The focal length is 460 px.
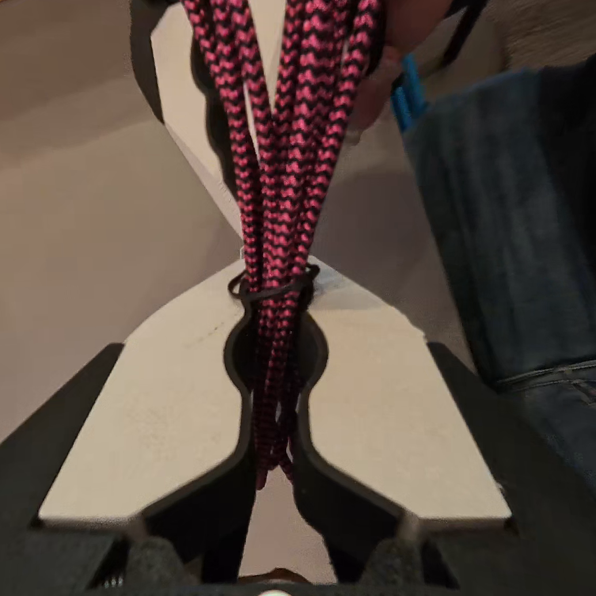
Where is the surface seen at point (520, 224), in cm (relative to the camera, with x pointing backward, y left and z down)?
(-33.9, -15.7, -5.3)

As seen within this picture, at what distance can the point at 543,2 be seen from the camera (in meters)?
1.00

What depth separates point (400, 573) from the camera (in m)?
0.06

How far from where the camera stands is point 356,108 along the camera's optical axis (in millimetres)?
167

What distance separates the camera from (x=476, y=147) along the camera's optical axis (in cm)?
36.0

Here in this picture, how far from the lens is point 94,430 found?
7.4 centimetres

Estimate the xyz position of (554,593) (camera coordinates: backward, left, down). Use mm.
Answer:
(-56, -30, 35)

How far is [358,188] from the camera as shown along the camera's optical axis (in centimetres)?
31.0

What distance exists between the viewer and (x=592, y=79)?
34.6 centimetres

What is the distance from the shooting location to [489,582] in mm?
57

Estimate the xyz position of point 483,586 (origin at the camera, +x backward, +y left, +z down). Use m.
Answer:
(-0.056, -0.022, 0.034)

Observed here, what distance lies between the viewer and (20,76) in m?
0.32
